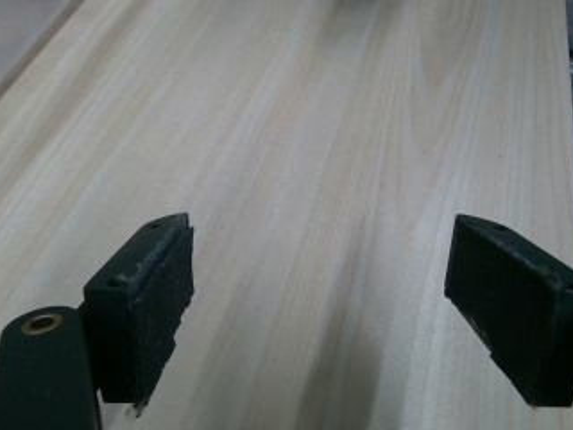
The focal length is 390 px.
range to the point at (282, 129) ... 16.5cm
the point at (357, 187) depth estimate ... 15.5cm
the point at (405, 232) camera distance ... 14.7cm
